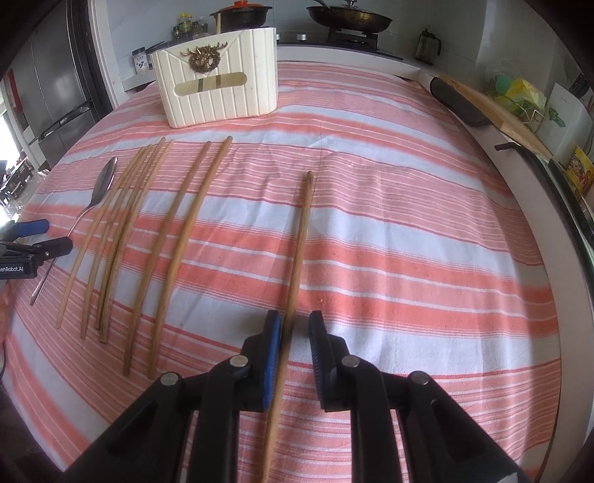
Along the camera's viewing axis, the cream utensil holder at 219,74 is 0.199 metres out.
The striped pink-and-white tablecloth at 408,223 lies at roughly 0.163 metres from the camera.
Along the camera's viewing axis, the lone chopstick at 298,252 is 0.149 metres out.
